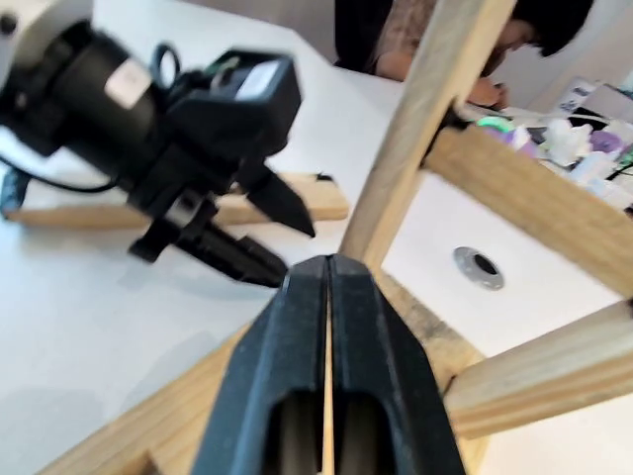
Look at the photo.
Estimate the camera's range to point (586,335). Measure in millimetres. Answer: It's roughly 130 millimetres from the lens.
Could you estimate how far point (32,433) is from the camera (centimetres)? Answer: 13.2 centimetres.
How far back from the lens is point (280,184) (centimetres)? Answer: It's about 20.6 centimetres away.
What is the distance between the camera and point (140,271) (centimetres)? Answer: It's about 20.6 centimetres away.
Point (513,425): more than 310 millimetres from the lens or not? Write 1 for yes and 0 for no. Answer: 0
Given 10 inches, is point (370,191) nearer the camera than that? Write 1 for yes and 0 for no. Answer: 1
